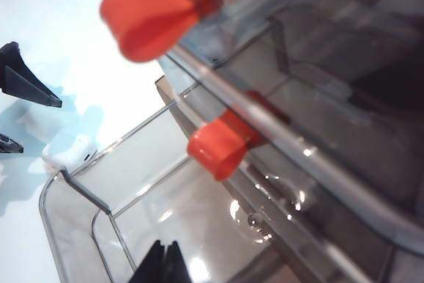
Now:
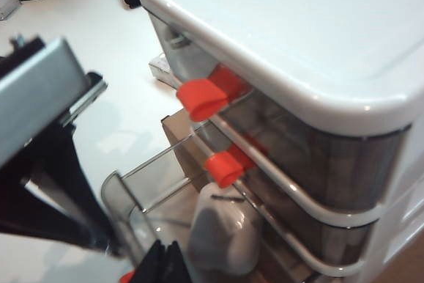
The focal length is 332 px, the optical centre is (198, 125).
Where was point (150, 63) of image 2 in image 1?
hidden
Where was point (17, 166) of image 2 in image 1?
out of view
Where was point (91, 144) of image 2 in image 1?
[91, 113]
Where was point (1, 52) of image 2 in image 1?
[4, 17]
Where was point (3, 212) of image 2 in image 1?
out of view
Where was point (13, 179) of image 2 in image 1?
out of view
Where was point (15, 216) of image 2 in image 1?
out of view
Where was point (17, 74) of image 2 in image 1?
out of view
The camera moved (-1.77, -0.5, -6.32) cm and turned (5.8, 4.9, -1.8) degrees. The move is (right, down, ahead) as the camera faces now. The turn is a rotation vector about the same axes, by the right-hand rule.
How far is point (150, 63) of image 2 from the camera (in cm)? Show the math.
In image 1: hidden, so can't triangulate
Estimated depth ≈ 50.0 cm
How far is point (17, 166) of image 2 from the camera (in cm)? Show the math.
In image 1: out of view, so can't triangulate
Estimated depth ≈ 18.9 cm
